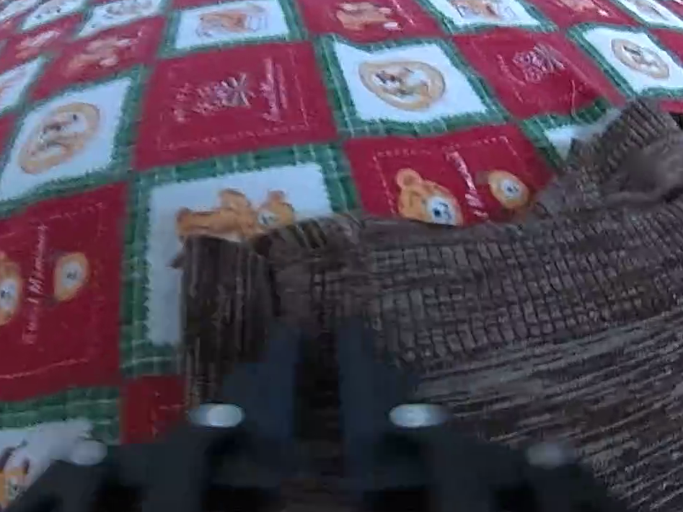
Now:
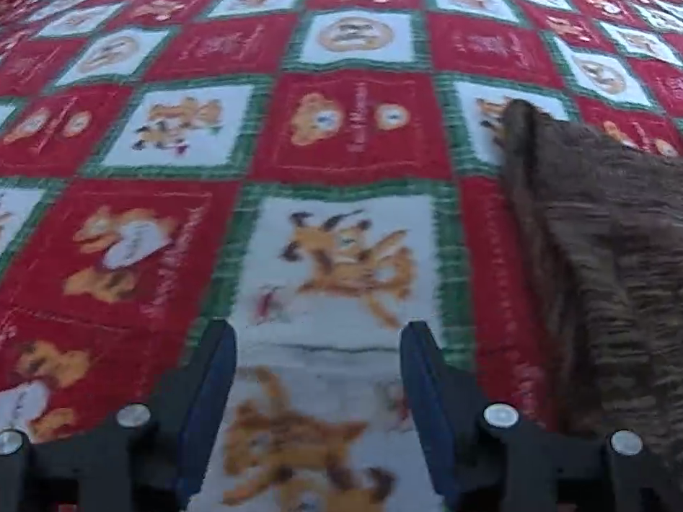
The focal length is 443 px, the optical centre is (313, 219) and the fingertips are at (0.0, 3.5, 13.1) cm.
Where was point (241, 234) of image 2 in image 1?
out of view
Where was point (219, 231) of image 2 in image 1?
out of view
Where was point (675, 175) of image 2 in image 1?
[525, 262]
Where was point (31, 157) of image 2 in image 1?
out of view
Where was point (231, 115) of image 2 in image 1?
out of view
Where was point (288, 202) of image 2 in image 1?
out of view
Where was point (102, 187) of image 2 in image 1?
out of view
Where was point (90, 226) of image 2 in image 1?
out of view
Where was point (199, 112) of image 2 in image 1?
out of view
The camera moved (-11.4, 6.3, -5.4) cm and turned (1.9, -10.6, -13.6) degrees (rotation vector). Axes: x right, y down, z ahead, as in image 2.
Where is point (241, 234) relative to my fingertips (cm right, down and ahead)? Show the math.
In image 1: out of view, so can't triangulate
Estimated depth ≈ 17.8 cm
Right of the camera = (x - centre x) · depth / focal length = (241 - 313) · 17.8 / 443 = -2.9 cm
Down from the camera = (y - centre y) · depth / focal length = (234 - 219) · 17.8 / 443 = 0.6 cm
Offset = (right, down, depth) - fingertips = (-2.9, 0.6, 17.8) - (0.0, 3.5, 13.1) = (-2.9, -2.9, 4.7) cm
Would closing now pinch that exact spot? no
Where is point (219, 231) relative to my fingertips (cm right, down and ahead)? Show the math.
In image 1: out of view, so can't triangulate
Estimated depth ≈ 17.9 cm
Right of the camera = (x - centre x) · depth / focal length = (219 - 313) · 17.9 / 443 = -3.8 cm
Down from the camera = (y - centre y) · depth / focal length = (231 - 219) · 17.9 / 443 = 0.5 cm
Offset = (right, down, depth) - fingertips = (-3.8, 0.5, 17.9) - (0.0, 3.5, 13.1) = (-3.8, -3.0, 4.8) cm
Would closing now pinch that exact spot? no
